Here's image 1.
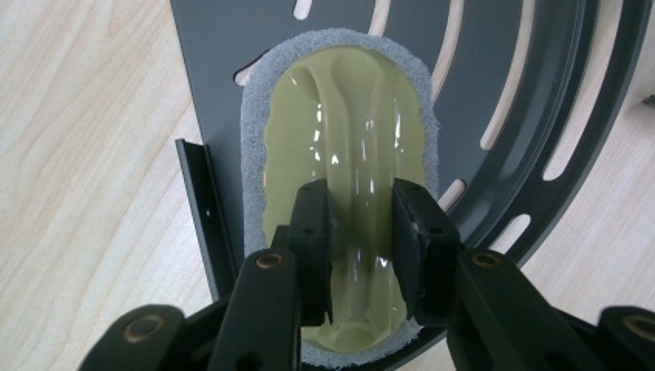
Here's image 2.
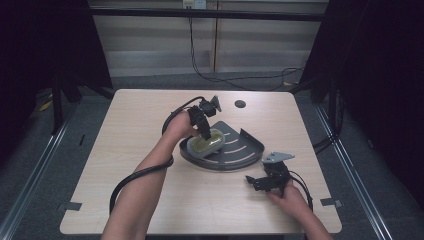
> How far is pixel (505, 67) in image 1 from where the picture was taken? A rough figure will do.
I'd say 7 in.
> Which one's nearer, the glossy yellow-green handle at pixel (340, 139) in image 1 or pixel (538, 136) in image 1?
The glossy yellow-green handle at pixel (340, 139) in image 1 is closest.
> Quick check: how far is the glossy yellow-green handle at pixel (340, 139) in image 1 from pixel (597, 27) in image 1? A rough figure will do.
Roughly 7 in in a straight line.
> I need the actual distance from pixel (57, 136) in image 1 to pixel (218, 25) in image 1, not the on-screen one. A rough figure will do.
4 in
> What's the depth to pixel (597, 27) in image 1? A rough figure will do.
7 in from the camera.
